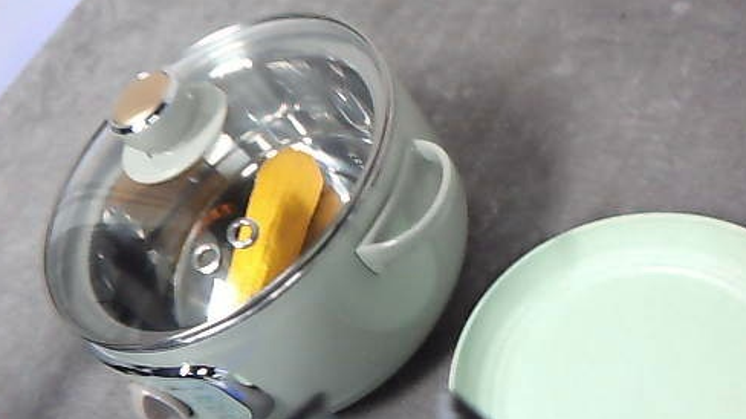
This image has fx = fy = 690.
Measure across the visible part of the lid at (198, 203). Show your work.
True span: about 24.2 cm
Opposite edges: (104, 345), (322, 18)
Span in pixels = sqrt((322 - 104)^2 + (345 - 18)^2) = 393 px
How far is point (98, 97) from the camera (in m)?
0.835
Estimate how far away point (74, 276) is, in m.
0.433
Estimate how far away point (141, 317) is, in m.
0.447
